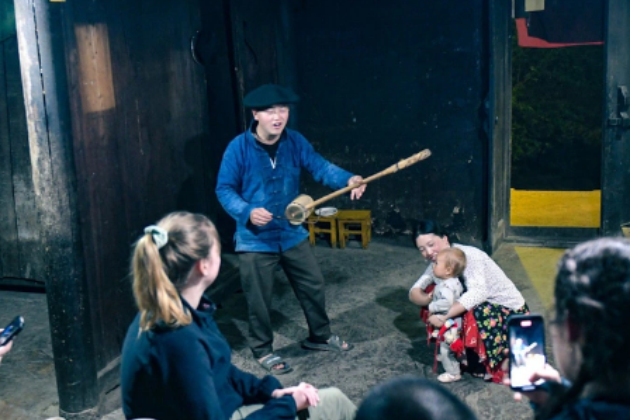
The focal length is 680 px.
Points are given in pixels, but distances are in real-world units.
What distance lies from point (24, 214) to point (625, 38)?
6.71 meters

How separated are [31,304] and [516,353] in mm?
5370

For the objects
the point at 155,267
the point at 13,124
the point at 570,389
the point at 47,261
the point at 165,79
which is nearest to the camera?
the point at 570,389

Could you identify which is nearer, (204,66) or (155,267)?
(155,267)

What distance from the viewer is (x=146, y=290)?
8.76 ft

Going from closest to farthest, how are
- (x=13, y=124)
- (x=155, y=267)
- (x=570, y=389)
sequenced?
(x=570, y=389) → (x=155, y=267) → (x=13, y=124)

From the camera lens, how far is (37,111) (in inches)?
163

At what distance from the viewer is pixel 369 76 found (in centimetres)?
834

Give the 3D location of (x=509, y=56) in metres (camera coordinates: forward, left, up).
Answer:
(8.29, -2.37, 1.87)

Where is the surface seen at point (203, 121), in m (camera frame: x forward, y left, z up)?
(6.22, 1.03, 0.82)

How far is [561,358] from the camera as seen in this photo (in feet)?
6.45

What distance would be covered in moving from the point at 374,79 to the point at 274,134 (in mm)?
3390

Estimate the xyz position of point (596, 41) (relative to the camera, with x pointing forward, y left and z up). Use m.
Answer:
(9.96, -4.11, 2.47)

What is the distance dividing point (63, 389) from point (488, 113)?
545 cm

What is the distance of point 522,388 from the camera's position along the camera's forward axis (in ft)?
8.09

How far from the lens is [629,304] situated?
1.80m

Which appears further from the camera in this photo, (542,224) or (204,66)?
(542,224)

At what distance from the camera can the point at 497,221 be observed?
826cm

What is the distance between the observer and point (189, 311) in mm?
2762

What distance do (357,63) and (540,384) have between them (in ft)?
21.1

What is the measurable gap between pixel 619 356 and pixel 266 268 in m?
3.73

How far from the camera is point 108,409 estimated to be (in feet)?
15.4

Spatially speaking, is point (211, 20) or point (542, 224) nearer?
point (211, 20)
